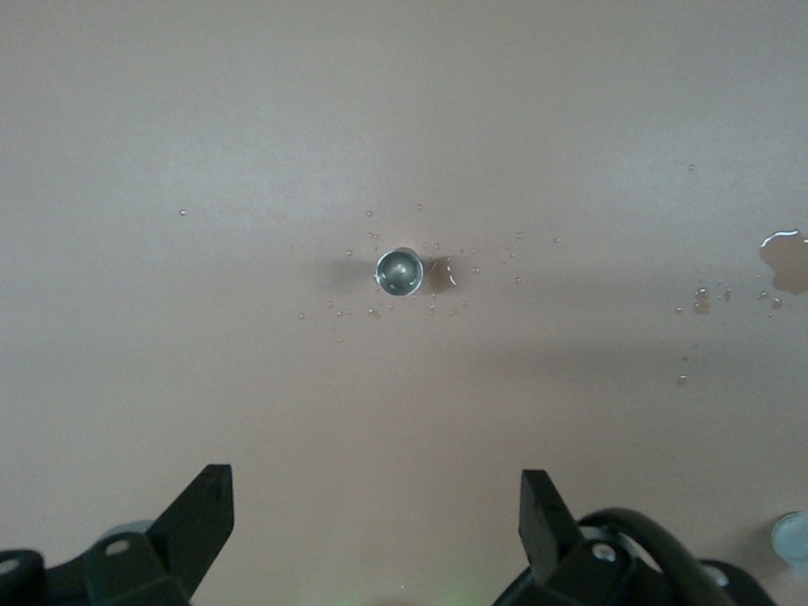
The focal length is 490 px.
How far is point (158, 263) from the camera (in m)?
0.626
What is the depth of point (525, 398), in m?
0.643
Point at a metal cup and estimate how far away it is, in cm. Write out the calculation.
Location: (399, 268)
Endpoints: (383, 288), (417, 254)
Apparent span = sqrt((417 - 383)^2 + (288 - 254)^2) = 48 px
Physical span ≈ 5.0 cm
Distance from the camera = focal length * physical span / apparent span = 490 * 5.0 / 48 = 51.0 cm
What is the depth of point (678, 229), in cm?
60.0
